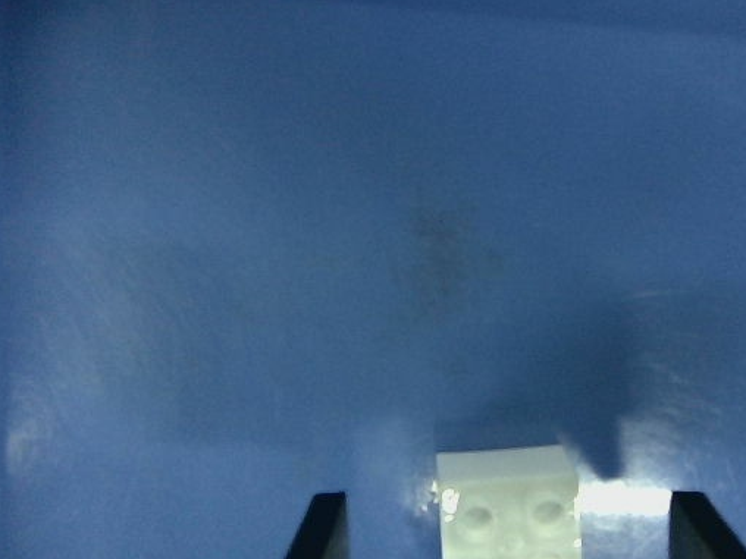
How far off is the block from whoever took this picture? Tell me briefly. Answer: About 16 centimeters from the camera.
